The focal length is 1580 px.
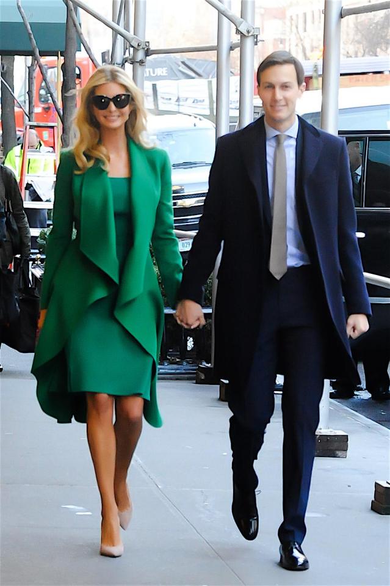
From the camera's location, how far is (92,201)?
241 inches

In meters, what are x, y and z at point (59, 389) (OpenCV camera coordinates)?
(-0.54, 0.39, 6.31)

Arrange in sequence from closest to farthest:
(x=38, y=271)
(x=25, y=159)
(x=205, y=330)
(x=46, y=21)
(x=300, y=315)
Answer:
(x=300, y=315) < (x=205, y=330) < (x=38, y=271) < (x=46, y=21) < (x=25, y=159)

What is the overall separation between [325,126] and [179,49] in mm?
5186

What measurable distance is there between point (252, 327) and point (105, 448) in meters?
0.74

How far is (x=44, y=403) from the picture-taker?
640 cm

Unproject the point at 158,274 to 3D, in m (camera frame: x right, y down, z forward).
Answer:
(-0.32, -0.16, 13.99)

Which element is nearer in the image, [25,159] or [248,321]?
[248,321]

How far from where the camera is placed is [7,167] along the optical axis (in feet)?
40.9

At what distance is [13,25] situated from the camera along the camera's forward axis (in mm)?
21201

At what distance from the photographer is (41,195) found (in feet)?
94.4

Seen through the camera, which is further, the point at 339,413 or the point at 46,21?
the point at 46,21

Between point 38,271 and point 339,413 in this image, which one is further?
point 38,271

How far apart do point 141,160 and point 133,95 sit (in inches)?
10.2

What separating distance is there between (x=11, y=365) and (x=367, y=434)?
4775mm

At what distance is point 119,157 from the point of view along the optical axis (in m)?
6.30

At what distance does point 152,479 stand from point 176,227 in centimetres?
1393

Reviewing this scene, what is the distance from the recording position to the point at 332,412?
11257 mm

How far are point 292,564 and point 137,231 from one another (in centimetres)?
140

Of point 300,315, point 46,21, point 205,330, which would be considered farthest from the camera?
point 46,21

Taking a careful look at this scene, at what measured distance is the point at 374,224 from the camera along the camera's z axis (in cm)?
1485

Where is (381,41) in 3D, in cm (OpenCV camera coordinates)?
(270, -363, 2282)

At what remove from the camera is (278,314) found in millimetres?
5895
